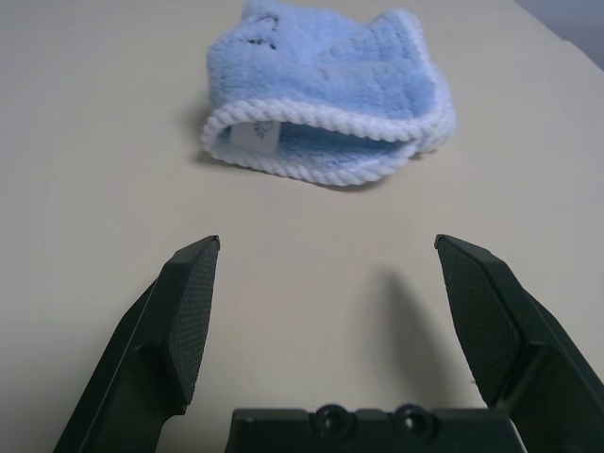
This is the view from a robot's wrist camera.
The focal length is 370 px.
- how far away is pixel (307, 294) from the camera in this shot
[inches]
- Estimated at 6.3 in.
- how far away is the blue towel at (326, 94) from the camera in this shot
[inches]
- Estimated at 6.8 in.
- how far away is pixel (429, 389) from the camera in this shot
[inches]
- Estimated at 5.4 in.
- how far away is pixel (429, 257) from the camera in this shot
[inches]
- Estimated at 7.0 in.
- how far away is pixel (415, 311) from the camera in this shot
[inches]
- Estimated at 6.2 in.
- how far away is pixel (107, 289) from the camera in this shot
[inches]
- Estimated at 5.9 in.
